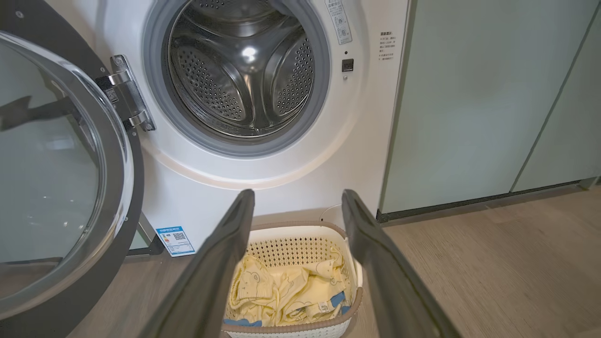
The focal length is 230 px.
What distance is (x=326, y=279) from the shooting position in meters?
0.494

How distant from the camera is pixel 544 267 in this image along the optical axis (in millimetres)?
560

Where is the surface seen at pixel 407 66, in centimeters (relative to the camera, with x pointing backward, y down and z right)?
(-43.7, -18.6, 20.3)

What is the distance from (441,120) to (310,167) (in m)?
0.313

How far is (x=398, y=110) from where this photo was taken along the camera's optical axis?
485 millimetres

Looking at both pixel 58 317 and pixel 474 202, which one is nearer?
pixel 58 317

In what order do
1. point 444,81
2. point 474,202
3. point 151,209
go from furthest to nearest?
point 474,202 > point 151,209 > point 444,81

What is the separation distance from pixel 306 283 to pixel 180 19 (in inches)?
21.74

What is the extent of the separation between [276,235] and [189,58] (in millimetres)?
428

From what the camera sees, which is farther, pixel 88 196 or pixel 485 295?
pixel 485 295

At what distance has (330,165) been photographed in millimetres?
541

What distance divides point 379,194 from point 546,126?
463mm

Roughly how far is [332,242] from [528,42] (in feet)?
1.942

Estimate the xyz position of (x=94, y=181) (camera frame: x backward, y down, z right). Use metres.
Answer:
(-0.335, 0.027, -0.309)

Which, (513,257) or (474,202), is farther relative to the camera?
(474,202)

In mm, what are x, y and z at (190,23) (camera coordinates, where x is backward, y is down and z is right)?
(-370, -231, -181)

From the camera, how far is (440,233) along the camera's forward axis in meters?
0.688

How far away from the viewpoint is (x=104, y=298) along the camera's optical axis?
604 mm

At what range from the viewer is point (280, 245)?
59.1 centimetres

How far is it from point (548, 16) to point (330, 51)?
436 mm

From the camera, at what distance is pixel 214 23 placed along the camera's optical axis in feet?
1.227

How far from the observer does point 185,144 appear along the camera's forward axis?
0.487 metres

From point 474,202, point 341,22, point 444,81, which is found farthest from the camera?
point 474,202
